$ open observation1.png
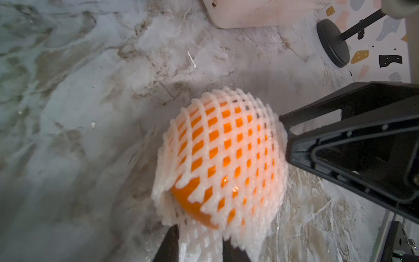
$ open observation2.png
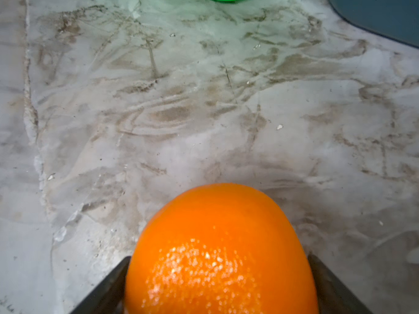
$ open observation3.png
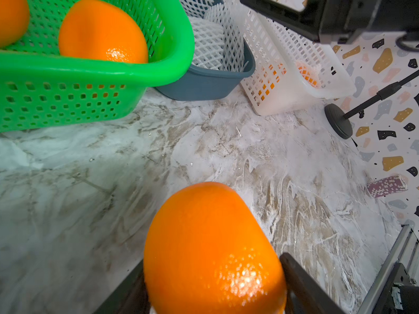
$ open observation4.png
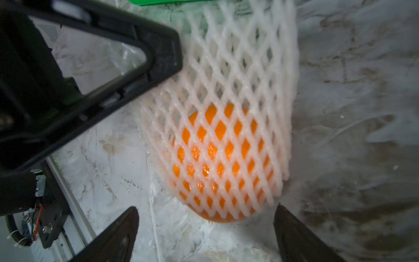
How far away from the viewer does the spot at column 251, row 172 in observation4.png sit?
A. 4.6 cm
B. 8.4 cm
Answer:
B.
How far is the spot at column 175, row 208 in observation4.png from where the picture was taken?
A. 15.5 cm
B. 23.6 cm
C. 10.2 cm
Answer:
A.
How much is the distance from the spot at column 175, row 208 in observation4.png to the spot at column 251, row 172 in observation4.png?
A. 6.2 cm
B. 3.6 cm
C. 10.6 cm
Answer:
C.
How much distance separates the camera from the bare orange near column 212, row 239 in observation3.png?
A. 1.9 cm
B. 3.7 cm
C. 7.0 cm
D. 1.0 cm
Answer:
C.
